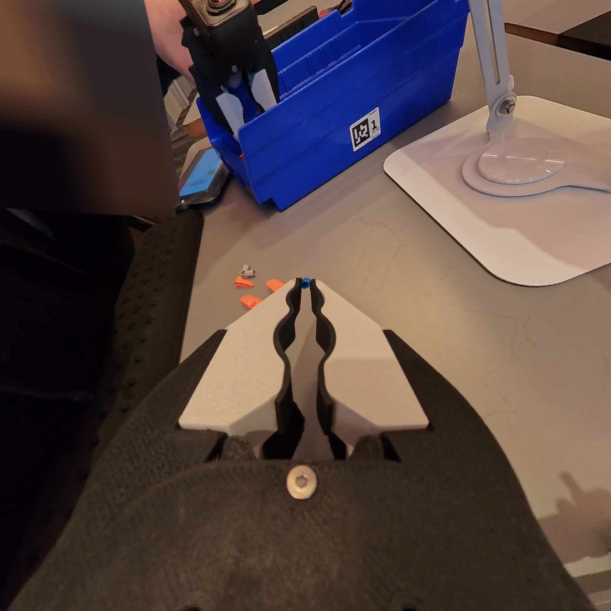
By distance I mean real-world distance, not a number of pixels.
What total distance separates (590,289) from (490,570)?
0.201 m

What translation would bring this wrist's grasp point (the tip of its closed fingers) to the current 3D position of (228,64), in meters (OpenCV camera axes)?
(-0.084, -0.245, 0.124)

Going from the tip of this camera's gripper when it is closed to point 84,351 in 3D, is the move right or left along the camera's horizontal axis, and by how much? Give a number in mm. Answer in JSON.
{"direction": "left", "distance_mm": 211}

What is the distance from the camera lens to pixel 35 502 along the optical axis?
0.651 ft

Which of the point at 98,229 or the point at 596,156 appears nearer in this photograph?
the point at 596,156

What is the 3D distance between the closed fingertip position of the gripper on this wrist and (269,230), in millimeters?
184

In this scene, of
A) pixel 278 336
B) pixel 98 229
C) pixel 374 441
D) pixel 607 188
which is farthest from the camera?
pixel 98 229

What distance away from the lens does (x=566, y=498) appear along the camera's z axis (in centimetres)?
11.8

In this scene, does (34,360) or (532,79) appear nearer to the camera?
(34,360)

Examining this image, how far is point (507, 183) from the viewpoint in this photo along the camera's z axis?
21.6 cm

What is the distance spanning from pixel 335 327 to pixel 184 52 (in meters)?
0.380

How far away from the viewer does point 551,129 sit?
0.784 ft

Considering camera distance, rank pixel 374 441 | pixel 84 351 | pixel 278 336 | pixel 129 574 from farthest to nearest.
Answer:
1. pixel 84 351
2. pixel 278 336
3. pixel 374 441
4. pixel 129 574

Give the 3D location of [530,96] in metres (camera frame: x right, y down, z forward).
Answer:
(0.241, -0.224, 0.274)

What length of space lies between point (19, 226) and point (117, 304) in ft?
0.346

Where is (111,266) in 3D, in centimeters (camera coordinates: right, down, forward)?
(-24.9, -5.0, 33.0)

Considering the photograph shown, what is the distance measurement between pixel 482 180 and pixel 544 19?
1.196 ft

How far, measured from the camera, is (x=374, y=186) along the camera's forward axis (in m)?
0.291

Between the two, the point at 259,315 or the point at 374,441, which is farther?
the point at 259,315

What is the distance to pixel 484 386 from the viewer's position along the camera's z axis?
153mm

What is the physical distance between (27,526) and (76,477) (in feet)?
0.164

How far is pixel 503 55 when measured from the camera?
8.77 inches

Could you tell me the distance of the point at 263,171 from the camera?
0.275 metres

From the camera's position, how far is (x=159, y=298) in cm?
27.8

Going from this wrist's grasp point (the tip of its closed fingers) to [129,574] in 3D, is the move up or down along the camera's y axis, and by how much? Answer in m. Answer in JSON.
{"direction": "down", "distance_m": 0.056}

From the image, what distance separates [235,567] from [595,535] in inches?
6.43

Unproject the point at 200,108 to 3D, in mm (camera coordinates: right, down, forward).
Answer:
(-155, -291, 378)
